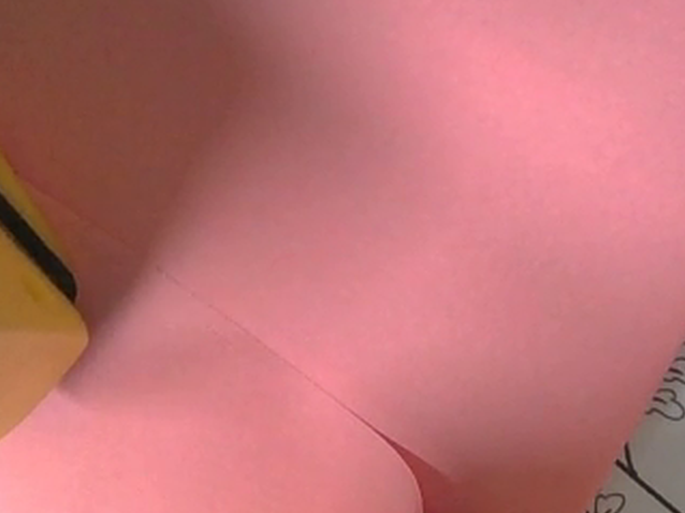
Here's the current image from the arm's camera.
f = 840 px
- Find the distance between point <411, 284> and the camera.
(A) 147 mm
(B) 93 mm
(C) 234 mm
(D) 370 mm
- (B)
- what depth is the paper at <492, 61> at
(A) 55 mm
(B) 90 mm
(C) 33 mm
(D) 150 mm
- (B)
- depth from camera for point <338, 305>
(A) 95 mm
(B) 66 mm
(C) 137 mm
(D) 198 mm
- (A)
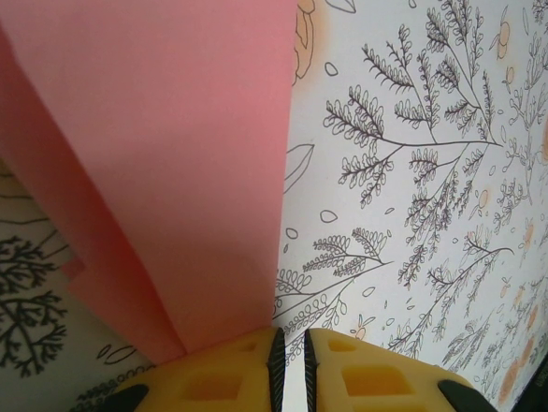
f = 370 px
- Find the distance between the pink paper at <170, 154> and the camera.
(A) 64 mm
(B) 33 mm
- (A)
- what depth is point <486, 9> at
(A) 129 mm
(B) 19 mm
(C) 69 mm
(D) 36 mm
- (A)
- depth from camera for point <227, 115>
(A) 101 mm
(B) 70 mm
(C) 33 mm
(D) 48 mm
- (B)
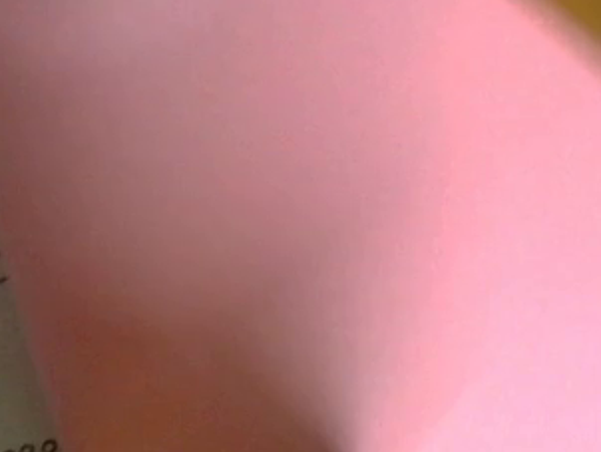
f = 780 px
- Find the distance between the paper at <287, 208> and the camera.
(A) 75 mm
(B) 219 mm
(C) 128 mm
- (A)
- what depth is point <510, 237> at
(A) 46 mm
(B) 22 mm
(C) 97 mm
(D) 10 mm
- (C)
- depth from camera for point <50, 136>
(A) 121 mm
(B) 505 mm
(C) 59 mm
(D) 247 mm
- (C)
